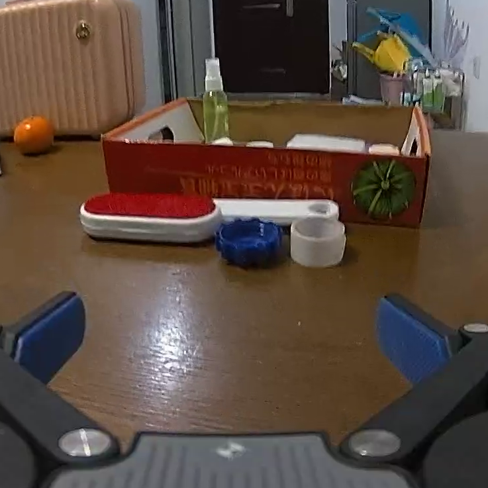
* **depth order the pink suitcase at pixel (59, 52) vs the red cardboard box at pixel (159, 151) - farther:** the pink suitcase
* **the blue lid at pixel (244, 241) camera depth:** 39.9 cm
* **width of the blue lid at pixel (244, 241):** 5.3 cm
